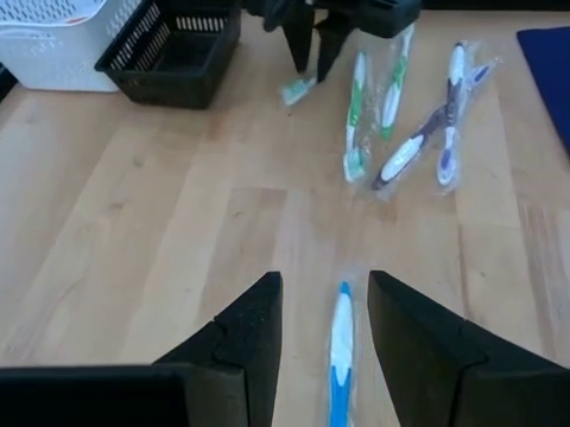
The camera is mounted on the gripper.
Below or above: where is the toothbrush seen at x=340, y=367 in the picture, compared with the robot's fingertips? below
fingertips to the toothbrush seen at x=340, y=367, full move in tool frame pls 2.4 centimetres right, 12.1 centimetres down, 10.4 centimetres forward
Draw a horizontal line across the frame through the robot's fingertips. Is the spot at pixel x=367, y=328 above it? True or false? false
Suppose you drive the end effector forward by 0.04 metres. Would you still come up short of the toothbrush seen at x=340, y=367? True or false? true
